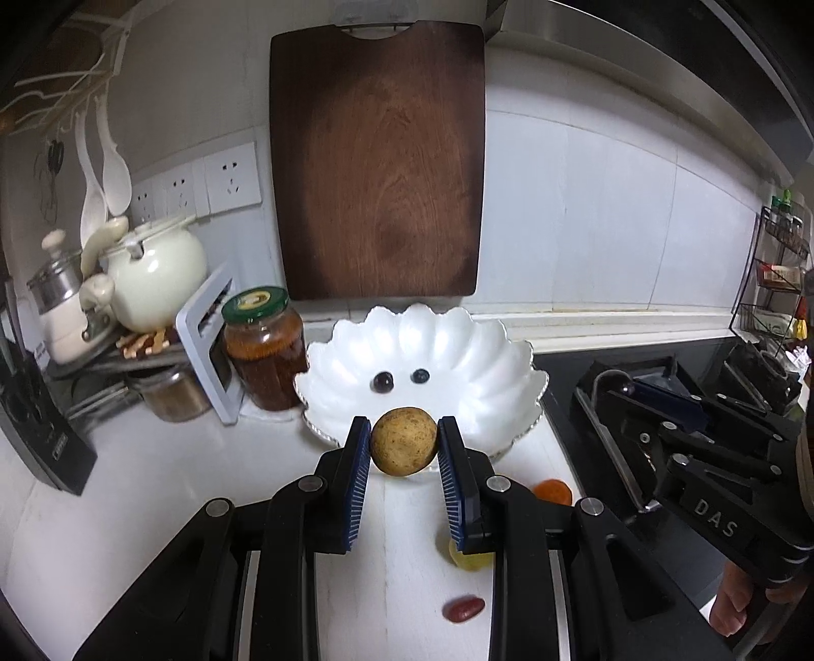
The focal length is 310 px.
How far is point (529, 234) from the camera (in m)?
0.42
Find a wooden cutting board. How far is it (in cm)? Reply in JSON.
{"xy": [377, 162], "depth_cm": 33.1}
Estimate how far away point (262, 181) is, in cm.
35.2
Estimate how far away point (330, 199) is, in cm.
35.4
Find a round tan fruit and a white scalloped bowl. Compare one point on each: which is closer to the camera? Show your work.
Round tan fruit: at (403, 443), depth: about 10.6 cm
White scalloped bowl: at (489, 371), depth: about 41.2 cm
Comparison: 10.6 < 41.2
Answer: round tan fruit
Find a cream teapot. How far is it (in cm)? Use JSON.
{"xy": [152, 274], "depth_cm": 27.0}
